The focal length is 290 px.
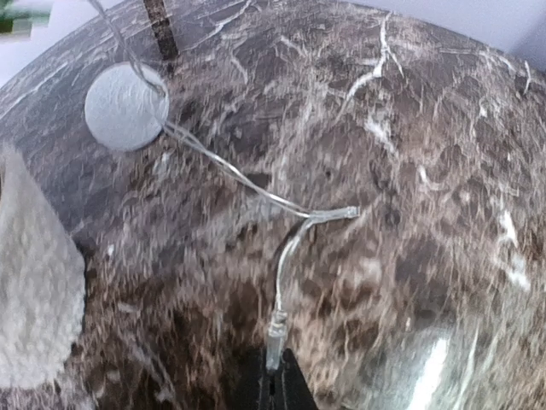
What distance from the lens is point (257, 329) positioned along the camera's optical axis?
0.105 m

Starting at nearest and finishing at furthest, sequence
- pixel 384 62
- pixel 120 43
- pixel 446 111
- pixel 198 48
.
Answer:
pixel 446 111
pixel 384 62
pixel 198 48
pixel 120 43

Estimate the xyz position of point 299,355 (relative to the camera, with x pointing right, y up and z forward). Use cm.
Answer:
(1.3, -5.5, 9.8)

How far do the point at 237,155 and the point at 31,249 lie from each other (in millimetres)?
109

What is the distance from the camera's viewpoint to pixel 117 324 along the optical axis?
0.109m

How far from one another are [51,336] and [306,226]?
120 mm

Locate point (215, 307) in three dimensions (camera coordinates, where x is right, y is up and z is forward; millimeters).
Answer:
(-20, -40, 111)

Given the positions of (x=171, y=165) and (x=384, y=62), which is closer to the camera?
(x=171, y=165)

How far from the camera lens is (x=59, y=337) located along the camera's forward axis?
93mm

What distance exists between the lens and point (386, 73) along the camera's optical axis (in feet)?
0.622

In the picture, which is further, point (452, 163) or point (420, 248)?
point (452, 163)

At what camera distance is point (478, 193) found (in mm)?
127

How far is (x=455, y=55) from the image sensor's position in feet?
0.675

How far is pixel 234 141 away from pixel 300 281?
0.283 ft

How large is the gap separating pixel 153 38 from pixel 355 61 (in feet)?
0.695

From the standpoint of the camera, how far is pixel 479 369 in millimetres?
83

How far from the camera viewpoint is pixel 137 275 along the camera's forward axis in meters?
0.121
